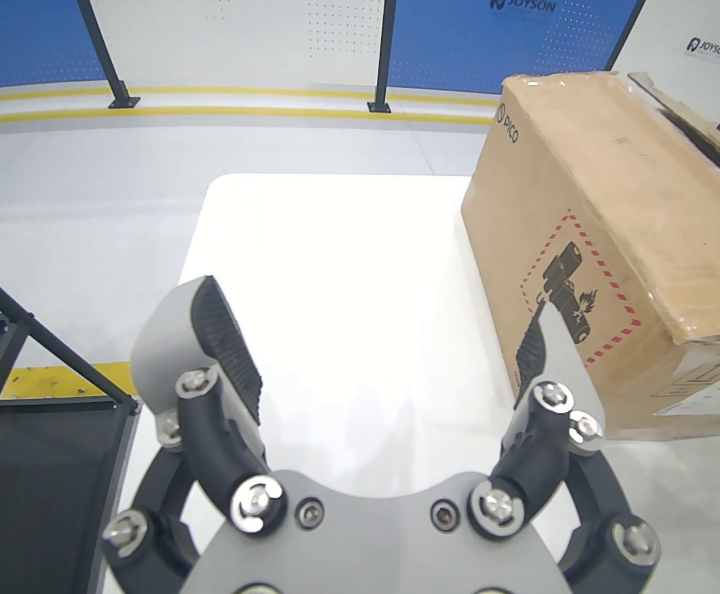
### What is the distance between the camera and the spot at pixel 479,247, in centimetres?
36.7 cm from the camera.

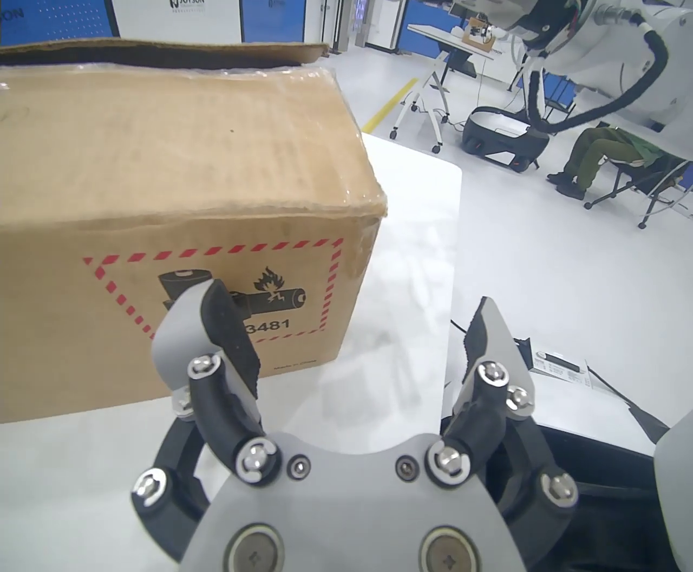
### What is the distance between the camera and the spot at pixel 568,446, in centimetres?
44.8 cm from the camera.

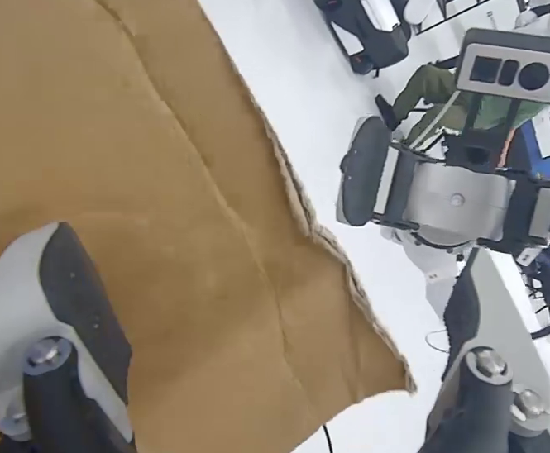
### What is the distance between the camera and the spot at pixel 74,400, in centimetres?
7.1 cm from the camera.

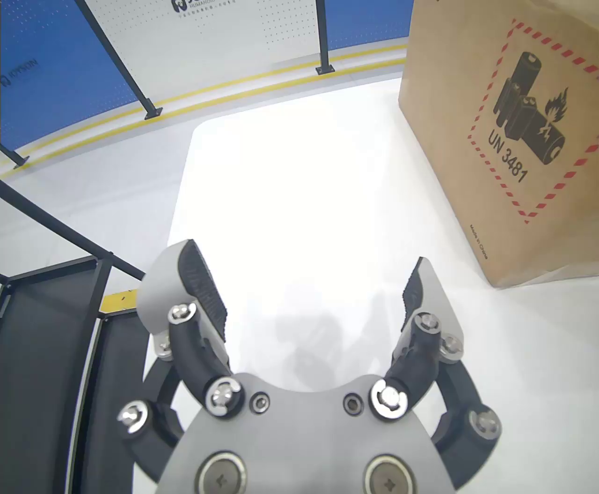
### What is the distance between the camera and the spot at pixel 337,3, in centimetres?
144.5 cm from the camera.

